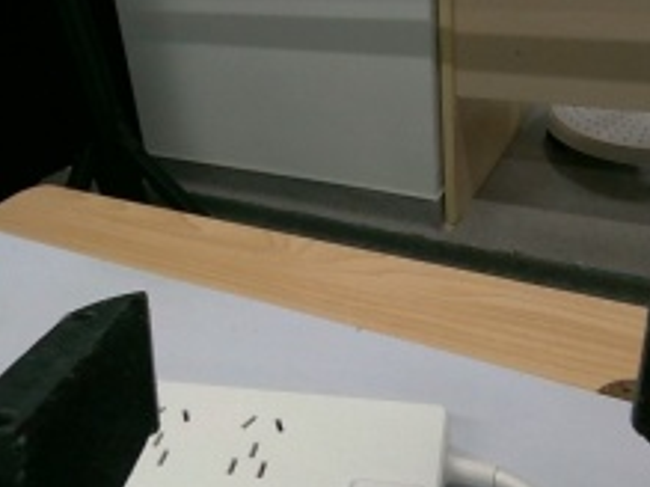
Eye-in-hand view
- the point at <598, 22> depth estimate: 1.21 metres
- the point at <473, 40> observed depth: 1.33 metres
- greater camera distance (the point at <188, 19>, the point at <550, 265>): the point at <188, 19>
